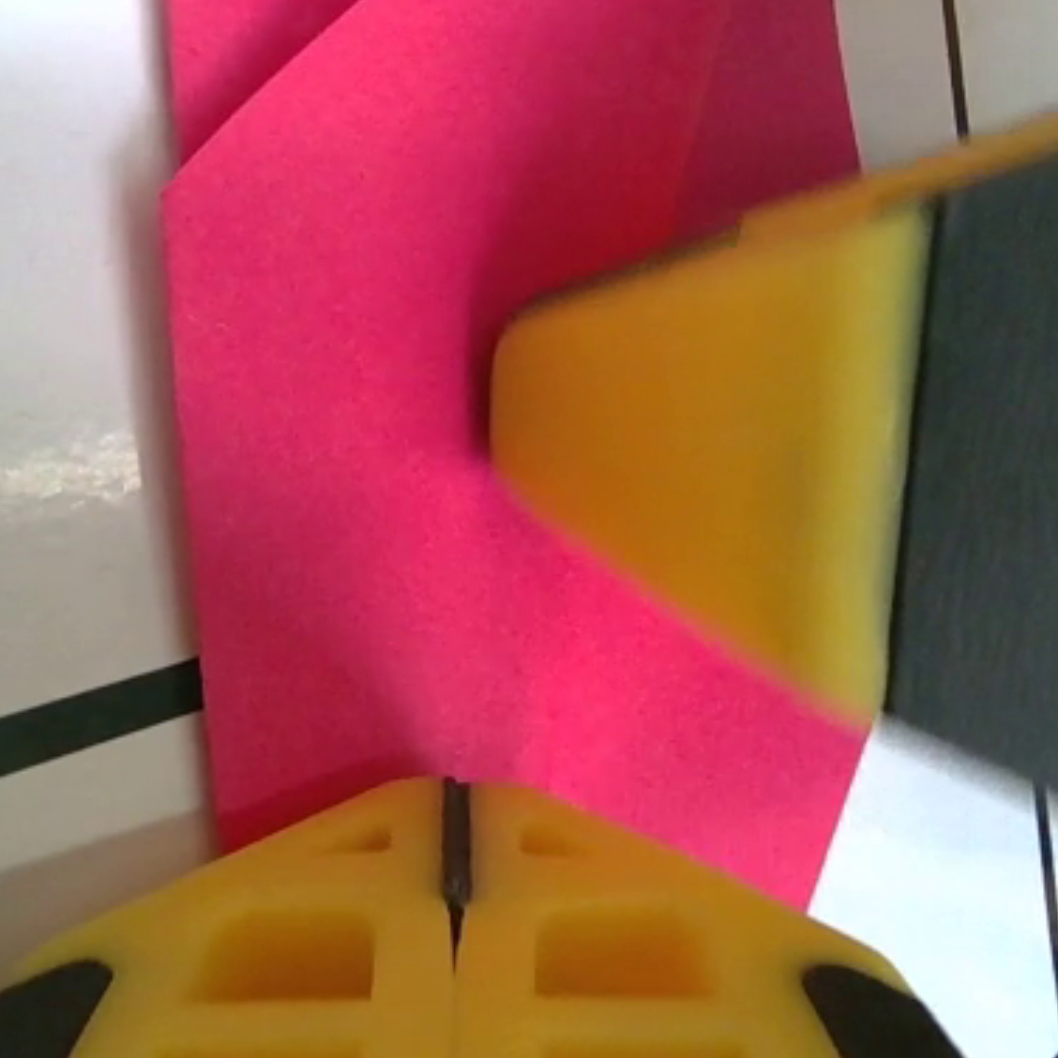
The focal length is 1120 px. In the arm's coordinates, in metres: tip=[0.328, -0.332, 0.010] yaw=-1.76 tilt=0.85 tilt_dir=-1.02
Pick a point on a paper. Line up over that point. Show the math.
Paper: pixel (386, 319)
Spot straight below the gripper: (427, 829)
Offset right in the picture ≈ -0.006 m
Offset up in the picture ≈ 0.044 m
Picture right, in the arm's axes = (cos(yaw), sin(yaw)) = (cos(-1.76), sin(-1.76)) = (-0.188, -0.982)
Picture up, in the arm's axes = (-sin(yaw), cos(yaw)) = (0.982, -0.188)
Move = offset right × picture right + offset up × picture up = -0.006 × (-0.188, -0.982) + 0.044 × (0.982, -0.188) = (0.044, -0.002) m
Target = tip + move = (0.328, -0.332) + (0.044, -0.002) = (0.372, -0.334) m
Length of the move = √(0.044² + (-0.002)²) = 0.044 m
Lined up before moving (within 0.02 m)? 0.044 ≥ 0.02, so no
